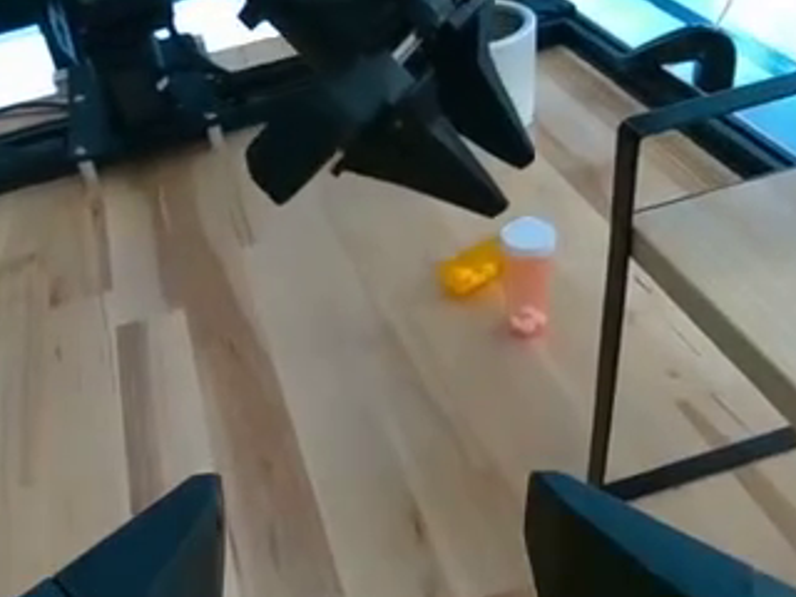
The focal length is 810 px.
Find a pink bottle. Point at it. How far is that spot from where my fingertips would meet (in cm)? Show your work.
Where the fingertips would meet: pixel (390, 504), depth ≈ 10.9 cm
Pink bottle: pixel (526, 232), depth ≈ 40.6 cm
Ahead = object depth - fingertip depth = 40.6 - 10.9 = 29.7 cm
Right of the fingertips ≈ 9.7 cm
Down from the fingertips ≈ -8.6 cm
Straight-line distance = √(ahead² + right² + down²) = √(29.7² + 9.7² + (-8.6)²) = 32.4 cm
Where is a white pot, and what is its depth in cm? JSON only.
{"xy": [513, 26], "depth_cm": 57.2}
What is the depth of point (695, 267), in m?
0.236
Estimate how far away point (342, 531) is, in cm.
36.7
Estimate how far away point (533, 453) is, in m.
0.382
